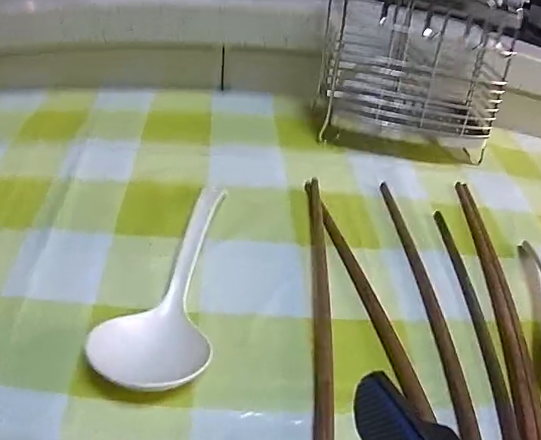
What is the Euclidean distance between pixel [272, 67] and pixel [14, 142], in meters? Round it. Close to 0.25 meters.
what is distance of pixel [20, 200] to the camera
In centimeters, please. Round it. Around 29 centimeters.
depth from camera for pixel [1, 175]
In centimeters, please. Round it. About 31 centimeters.
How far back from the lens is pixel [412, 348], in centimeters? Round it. About 24 centimeters.
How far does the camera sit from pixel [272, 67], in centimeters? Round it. Depth: 44 centimeters.
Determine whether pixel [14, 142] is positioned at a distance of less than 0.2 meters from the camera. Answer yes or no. No.
